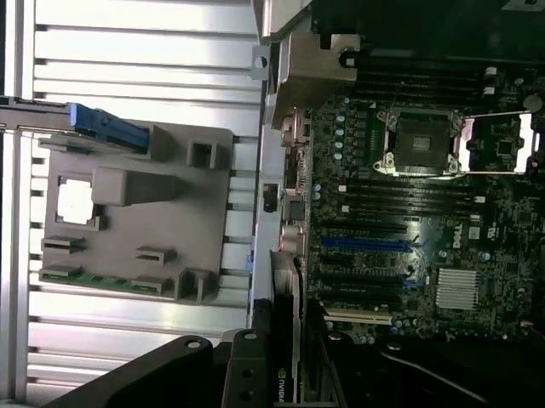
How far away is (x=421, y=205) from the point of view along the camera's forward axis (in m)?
0.373

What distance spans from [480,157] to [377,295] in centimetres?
19.2

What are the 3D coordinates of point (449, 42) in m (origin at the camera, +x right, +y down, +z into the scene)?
(0.175, -0.163, 0.326)

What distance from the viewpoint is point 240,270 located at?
40.5 cm

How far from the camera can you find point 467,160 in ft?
1.166

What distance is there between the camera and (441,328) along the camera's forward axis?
38.2 centimetres

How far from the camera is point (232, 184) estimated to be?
40.1 centimetres

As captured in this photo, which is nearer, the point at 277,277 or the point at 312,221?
the point at 277,277

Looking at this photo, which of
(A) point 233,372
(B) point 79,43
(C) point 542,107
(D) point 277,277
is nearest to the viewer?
(A) point 233,372

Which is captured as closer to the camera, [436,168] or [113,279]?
[436,168]

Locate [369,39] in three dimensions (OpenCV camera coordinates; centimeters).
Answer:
(9.8, -17.1, 33.6)

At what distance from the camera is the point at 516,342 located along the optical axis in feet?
1.237

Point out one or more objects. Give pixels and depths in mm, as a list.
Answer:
- open processor socket (422,141): 368 mm

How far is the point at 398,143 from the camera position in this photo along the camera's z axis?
36.9cm

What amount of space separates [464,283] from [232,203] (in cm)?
27.9

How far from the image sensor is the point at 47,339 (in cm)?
42.3

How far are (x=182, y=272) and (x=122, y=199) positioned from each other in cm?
14.9

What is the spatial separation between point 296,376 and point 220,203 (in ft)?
0.943
